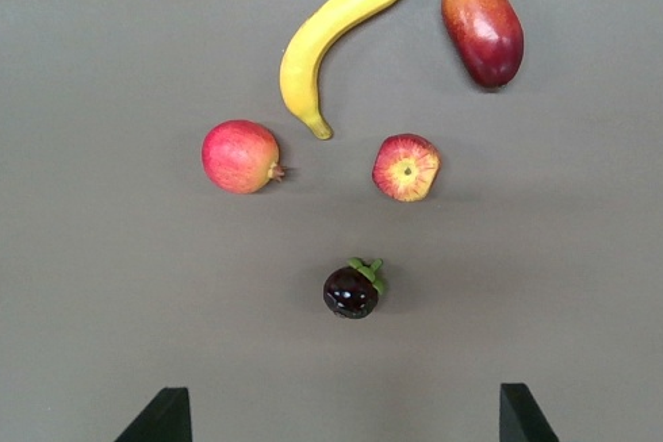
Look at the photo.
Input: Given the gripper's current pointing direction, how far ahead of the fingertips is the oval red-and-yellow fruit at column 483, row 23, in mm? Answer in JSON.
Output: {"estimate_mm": 336}
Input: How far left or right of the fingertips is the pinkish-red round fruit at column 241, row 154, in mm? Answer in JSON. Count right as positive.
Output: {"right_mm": -129}
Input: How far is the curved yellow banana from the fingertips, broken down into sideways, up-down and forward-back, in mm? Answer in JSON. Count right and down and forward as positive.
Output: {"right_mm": -62, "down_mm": -182, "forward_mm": 368}
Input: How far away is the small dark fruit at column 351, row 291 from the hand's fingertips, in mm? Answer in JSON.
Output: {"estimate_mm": 400}
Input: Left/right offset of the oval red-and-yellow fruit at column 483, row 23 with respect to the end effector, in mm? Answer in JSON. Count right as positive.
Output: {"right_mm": 104}
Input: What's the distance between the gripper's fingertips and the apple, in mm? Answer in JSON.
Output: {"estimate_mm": 363}
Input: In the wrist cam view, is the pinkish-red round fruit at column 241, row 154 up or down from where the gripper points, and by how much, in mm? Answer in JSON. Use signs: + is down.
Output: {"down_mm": -75}
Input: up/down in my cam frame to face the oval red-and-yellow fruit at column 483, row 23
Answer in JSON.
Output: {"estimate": "up"}
